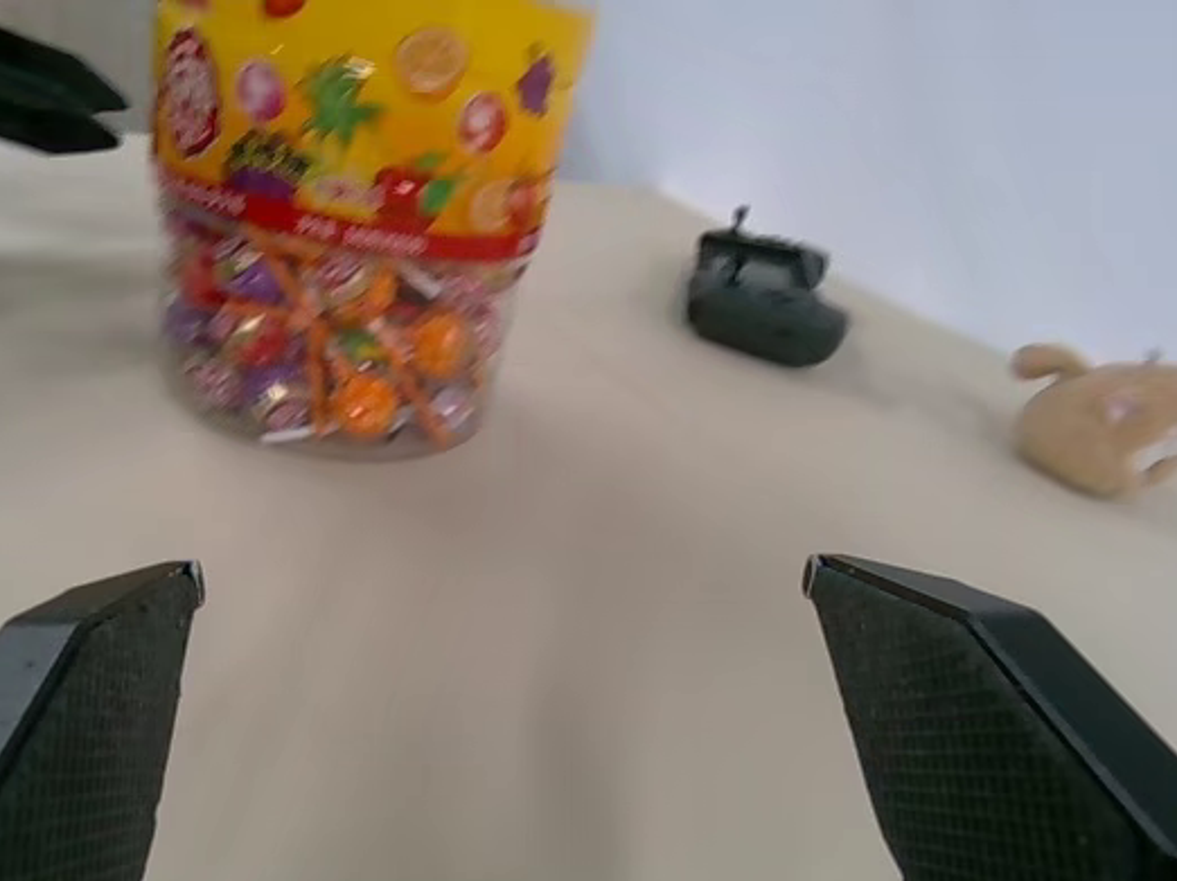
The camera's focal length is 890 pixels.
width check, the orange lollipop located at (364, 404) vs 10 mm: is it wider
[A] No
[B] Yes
B
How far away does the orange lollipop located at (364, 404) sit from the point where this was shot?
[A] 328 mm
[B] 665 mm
A
